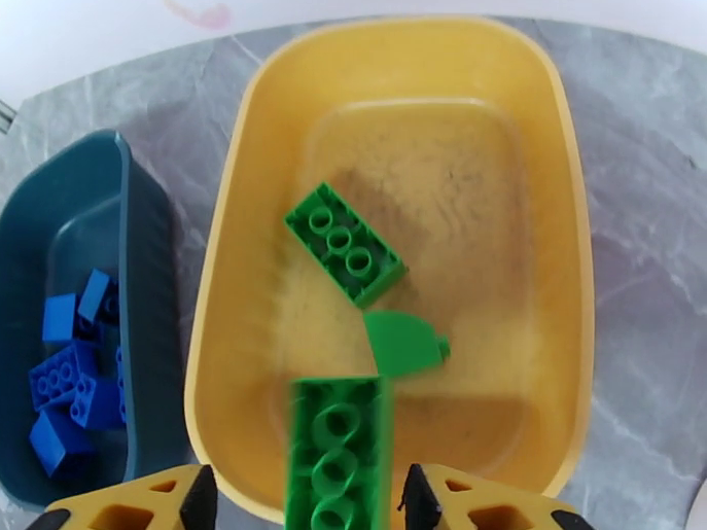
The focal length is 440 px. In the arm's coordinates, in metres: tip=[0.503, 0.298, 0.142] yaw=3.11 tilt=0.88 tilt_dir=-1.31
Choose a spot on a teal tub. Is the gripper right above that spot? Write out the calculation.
Teal tub: pixel (145, 262)
Going straight down, the gripper lands at: (337, 475)
Error right in the picture ~ -0.126 m
Error up in the picture ~ 0.100 m
Picture right, in the arm's axes = (cos(yaw), sin(yaw)) = (cos(3.11), sin(3.11)) = (-1.000, 0.032)
Picture up, in the arm's axes = (-sin(yaw), cos(yaw)) = (-0.032, -1.000)
Move = error right * picture right + error up * picture up = -0.126 * (-1.000, 0.032) + 0.100 * (-0.032, -1.000) = (0.123, -0.104) m
New position = tip + move = (0.503, 0.298) + (0.123, -0.104) = (0.626, 0.194) m
Length of the move = sqrt(0.123**2 + (-0.104)**2) = 0.161 m
Lined up (within 0.02 m)? 0.161 >= 0.02, so no
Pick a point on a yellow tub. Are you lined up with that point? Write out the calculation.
Yellow tub: pixel (223, 293)
Going straight down, the gripper lands at: (337, 475)
Error right in the picture ~ -0.066 m
Error up in the picture ~ 0.073 m
Picture right, in the arm's axes = (cos(yaw), sin(yaw)) = (cos(3.11), sin(3.11)) = (-1.000, 0.032)
Picture up, in the arm's axes = (-sin(yaw), cos(yaw)) = (-0.032, -1.000)
Move = error right * picture right + error up * picture up = -0.066 * (-1.000, 0.032) + 0.073 * (-0.032, -1.000) = (0.064, -0.075) m
New position = tip + move = (0.503, 0.298) + (0.064, -0.075) = (0.567, 0.223) m
Length of the move = sqrt(0.064**2 + (-0.075)**2) = 0.099 m
Lined up (within 0.02 m)? 0.099 >= 0.02, so no
